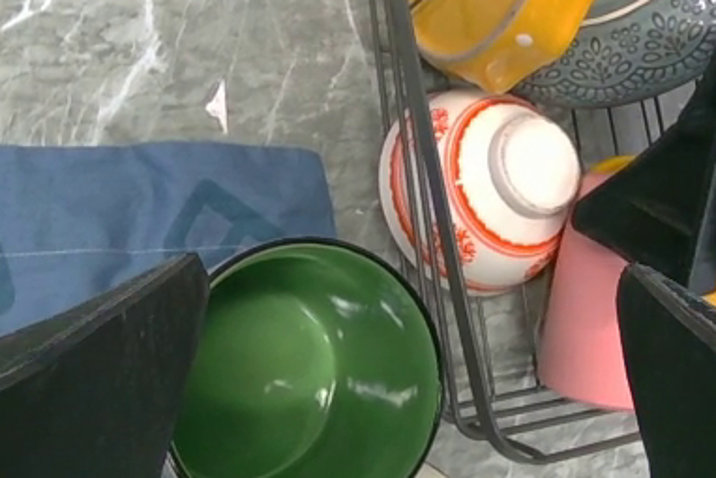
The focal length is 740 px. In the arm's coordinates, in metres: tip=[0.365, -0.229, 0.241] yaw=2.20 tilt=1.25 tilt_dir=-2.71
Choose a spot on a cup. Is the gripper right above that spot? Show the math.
Cup: pixel (310, 418)
Spot straight below the gripper: (178, 356)
Offset right in the picture ≈ 0.060 m
Offset up in the picture ≈ -0.026 m
Picture right, in the arm's axes = (cos(yaw), sin(yaw)) = (cos(2.20), sin(2.20)) = (-0.589, 0.808)
Picture up, in the arm's axes = (-sin(yaw), cos(yaw)) = (-0.808, -0.589)
Move = offset right × picture right + offset up × picture up = 0.060 × (-0.589, 0.808) + (-0.026) × (-0.808, -0.589) = (-0.014, 0.064) m
Target = tip + move = (0.365, -0.229) + (-0.014, 0.064) = (0.351, -0.165) m
Distance to move = √((-0.014)² + 0.064²) = 0.066 m
Lined up (within 0.02 m)? 0.066 ≥ 0.02, so no
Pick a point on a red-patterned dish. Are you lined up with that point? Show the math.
Red-patterned dish: pixel (508, 162)
Spot straight below the gripper: (178, 356)
Offset right in the picture ≈ 0.123 m
Offset up in the picture ≈ 0.090 m
Picture right, in the arm's axes = (cos(yaw), sin(yaw)) = (cos(2.20), sin(2.20)) = (-0.589, 0.808)
Picture up, in the arm's axes = (-sin(yaw), cos(yaw)) = (-0.808, -0.589)
Move = offset right × picture right + offset up × picture up = 0.123 × (-0.589, 0.808) + 0.090 × (-0.808, -0.589) = (-0.145, 0.046) m
Target = tip + move = (0.365, -0.229) + (-0.145, 0.046) = (0.220, -0.183) m
Distance to move = √((-0.145)² + 0.046²) = 0.152 m
Lined up (within 0.02 m)? 0.152 ≥ 0.02, so no
